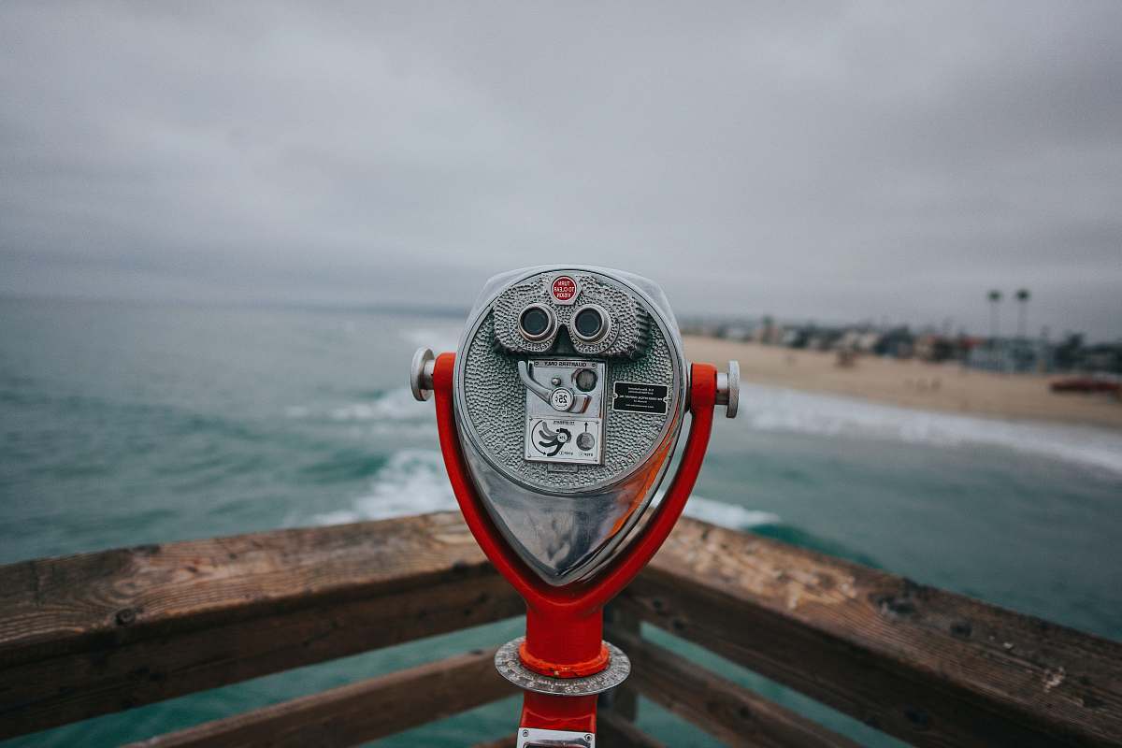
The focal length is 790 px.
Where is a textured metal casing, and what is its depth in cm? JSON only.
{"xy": [633, 440], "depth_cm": 99.3}
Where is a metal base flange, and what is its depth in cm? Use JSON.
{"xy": [561, 684], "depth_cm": 100.6}
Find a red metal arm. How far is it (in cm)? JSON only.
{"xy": [573, 602], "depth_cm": 101.6}
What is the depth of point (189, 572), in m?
1.260
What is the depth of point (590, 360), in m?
1.009
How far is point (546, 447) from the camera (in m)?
1.001
